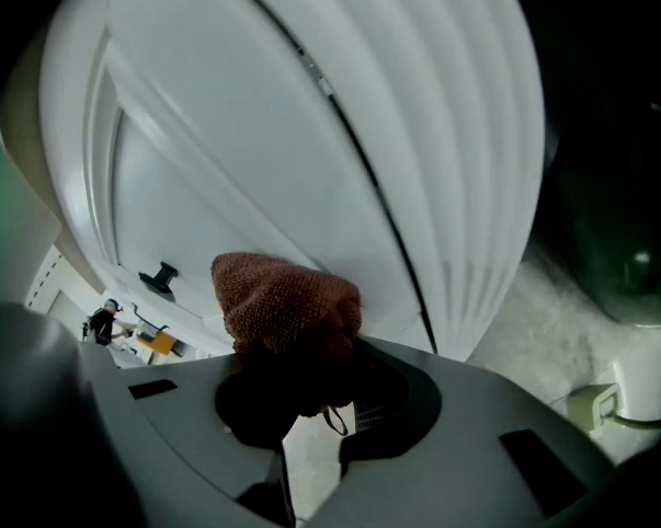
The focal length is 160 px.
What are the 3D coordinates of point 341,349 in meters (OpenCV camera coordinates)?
(0.006, 0.044, 0.080)

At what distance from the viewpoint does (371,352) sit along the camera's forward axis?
7.9 centimetres

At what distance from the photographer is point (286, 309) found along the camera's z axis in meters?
0.081

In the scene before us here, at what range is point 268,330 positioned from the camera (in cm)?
8.0

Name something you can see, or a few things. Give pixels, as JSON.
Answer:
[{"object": "white panel", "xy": [248, 142]}, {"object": "cloth", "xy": [285, 300]}, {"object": "black knob", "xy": [160, 276]}]

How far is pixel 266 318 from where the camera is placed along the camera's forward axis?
80 mm

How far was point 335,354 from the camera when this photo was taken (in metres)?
0.080

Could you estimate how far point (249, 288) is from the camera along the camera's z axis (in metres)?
0.092

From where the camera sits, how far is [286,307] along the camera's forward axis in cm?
8.1

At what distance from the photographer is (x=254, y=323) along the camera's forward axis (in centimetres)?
8.1

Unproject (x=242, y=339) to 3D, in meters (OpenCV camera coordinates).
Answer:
(-0.048, 0.042, 0.081)
